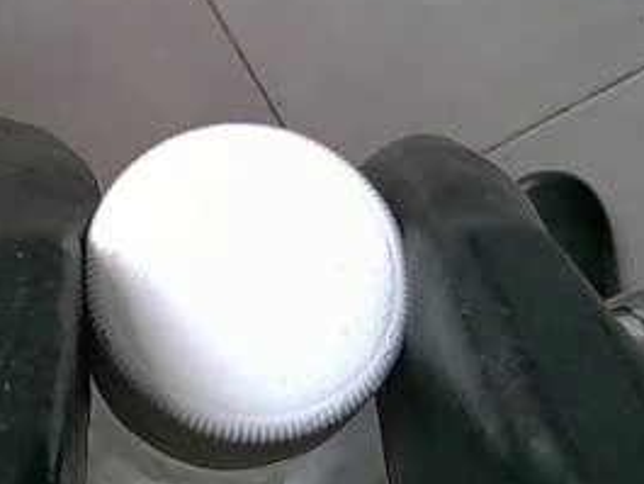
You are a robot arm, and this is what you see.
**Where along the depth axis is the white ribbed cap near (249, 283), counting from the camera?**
0.080 m

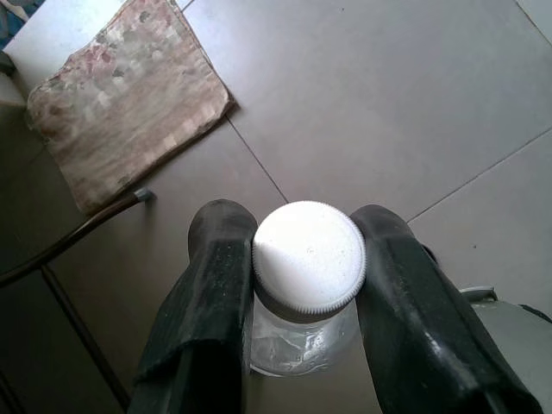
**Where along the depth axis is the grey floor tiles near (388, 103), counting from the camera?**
0.622 m

